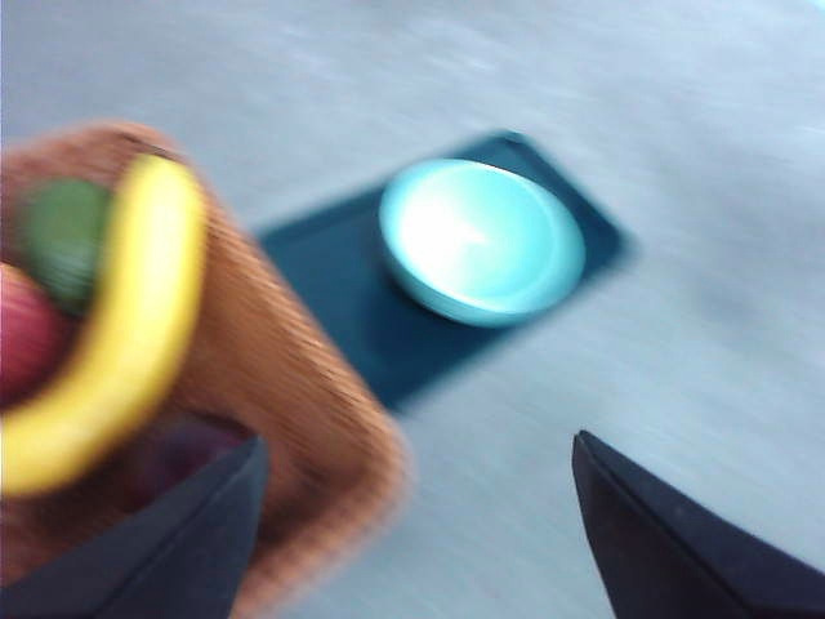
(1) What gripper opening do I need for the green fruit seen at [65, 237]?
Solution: About 4.4 centimetres.
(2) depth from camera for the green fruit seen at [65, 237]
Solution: About 30.9 centimetres.
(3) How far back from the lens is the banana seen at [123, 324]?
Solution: About 29.5 centimetres.
